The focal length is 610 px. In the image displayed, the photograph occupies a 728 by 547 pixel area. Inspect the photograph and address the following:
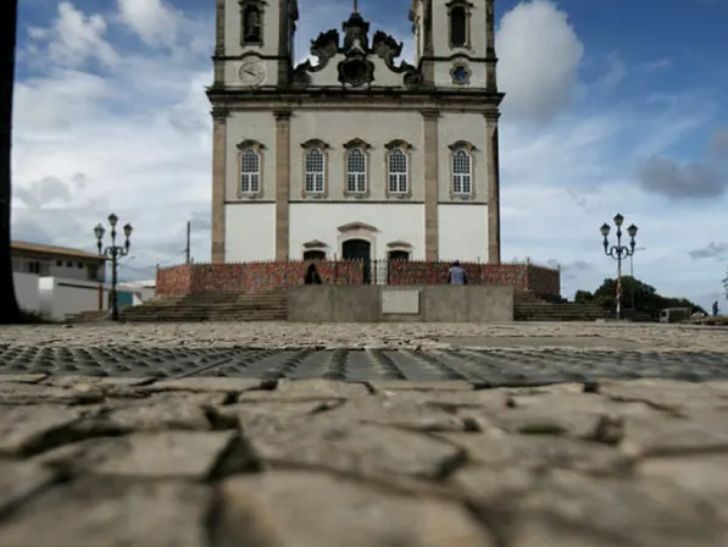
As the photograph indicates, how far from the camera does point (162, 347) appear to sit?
3687 millimetres

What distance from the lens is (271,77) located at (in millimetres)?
29717

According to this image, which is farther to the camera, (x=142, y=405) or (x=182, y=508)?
(x=142, y=405)

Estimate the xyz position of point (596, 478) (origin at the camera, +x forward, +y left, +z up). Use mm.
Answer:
(835, -325, -286)

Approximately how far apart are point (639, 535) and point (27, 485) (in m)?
0.76

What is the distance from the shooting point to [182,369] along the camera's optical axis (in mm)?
2110

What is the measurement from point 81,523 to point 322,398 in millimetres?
758

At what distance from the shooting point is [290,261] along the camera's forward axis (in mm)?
25394

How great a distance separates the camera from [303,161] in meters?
29.1

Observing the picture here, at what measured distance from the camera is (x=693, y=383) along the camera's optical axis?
1622 millimetres

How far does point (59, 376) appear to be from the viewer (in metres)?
1.80

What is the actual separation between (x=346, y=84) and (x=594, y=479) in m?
31.4

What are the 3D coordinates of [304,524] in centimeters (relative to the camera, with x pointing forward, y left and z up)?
(68, 7, -29)

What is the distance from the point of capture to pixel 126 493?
2.50 ft

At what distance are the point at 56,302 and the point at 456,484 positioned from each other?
36.6m

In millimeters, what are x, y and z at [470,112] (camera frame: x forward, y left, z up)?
(29508, -5003, 7499)

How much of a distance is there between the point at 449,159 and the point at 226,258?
1136 cm

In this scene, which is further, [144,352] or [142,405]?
[144,352]

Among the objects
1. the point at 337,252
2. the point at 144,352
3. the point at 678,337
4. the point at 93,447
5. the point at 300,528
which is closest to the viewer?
the point at 300,528

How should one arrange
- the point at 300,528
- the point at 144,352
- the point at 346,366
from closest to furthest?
the point at 300,528, the point at 346,366, the point at 144,352

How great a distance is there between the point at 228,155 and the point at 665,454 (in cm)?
2924

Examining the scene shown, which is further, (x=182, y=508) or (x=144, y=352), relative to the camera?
(x=144, y=352)

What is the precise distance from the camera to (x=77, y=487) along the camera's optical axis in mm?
781
